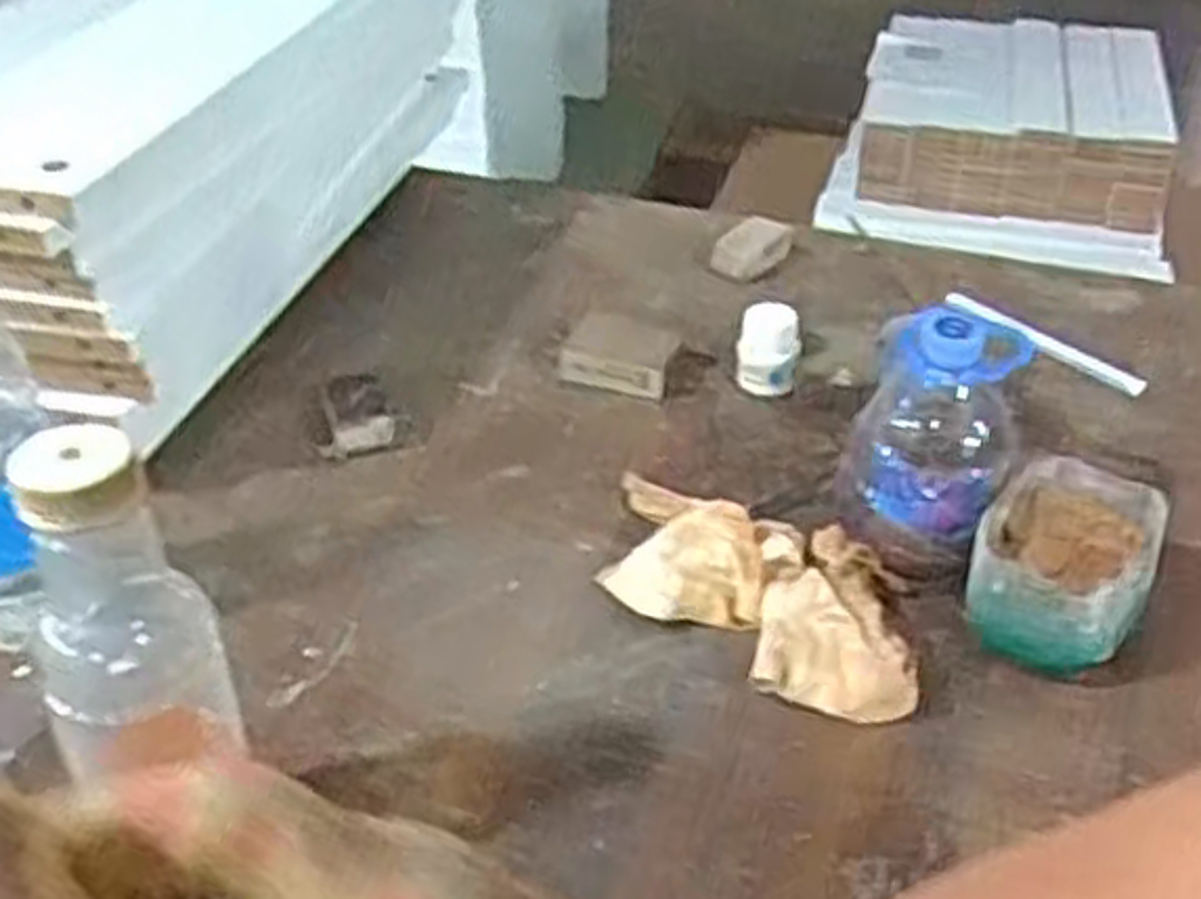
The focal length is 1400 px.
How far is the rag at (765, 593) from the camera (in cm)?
73.4
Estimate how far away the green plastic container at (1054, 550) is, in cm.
72.5
